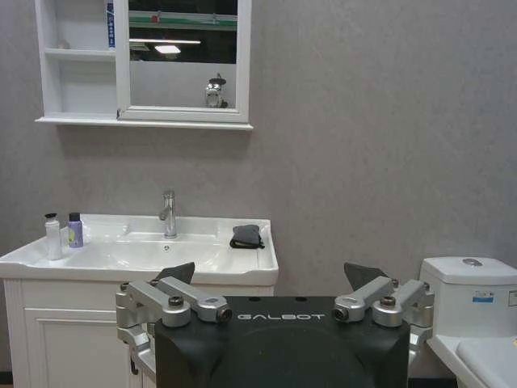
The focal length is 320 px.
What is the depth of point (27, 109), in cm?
125.0
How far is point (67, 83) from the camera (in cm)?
123.0
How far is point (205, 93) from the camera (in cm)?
118.2
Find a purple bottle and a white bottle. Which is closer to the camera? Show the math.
Purple bottle: at (74, 225), depth ~ 109.6 cm
White bottle: at (51, 224), depth ~ 95.6 cm
Compare the depths: 95.6 < 109.6
Answer: white bottle
